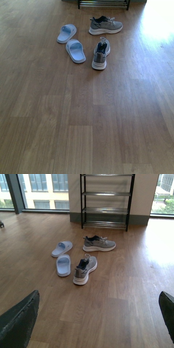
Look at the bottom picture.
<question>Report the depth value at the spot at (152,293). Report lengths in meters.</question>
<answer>The spot at (152,293) is at a depth of 0.780 m.</answer>
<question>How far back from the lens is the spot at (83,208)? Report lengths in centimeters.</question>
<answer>Seen from the camera, the spot at (83,208) lies at a depth of 165.0 cm.</answer>
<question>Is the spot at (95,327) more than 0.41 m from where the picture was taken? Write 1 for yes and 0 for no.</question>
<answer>1</answer>
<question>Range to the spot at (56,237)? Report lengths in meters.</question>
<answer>The distance from the camera to the spot at (56,237) is 1.420 m.</answer>
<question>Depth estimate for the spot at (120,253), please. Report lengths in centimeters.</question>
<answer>Along the camera's viewing axis, the spot at (120,253) is 115.8 cm out.</answer>
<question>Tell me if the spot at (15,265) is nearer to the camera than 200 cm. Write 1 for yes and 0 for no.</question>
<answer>1</answer>
